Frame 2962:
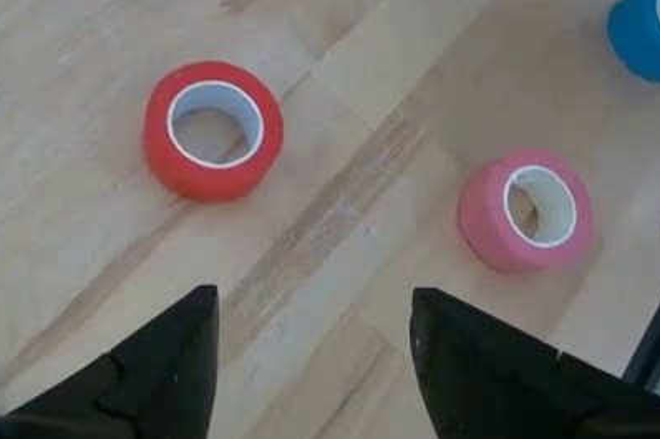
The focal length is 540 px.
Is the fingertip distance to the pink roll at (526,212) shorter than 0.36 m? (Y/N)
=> Y
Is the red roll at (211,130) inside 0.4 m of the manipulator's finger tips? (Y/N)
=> Y
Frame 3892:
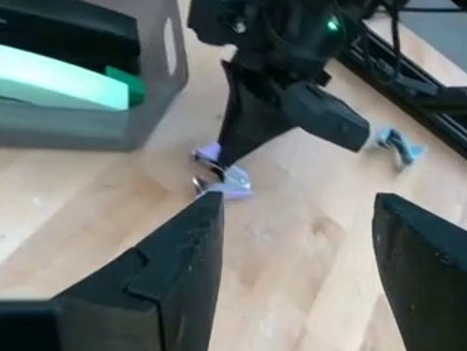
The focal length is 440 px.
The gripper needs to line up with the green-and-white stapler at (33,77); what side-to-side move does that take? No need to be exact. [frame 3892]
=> 0.15 m left
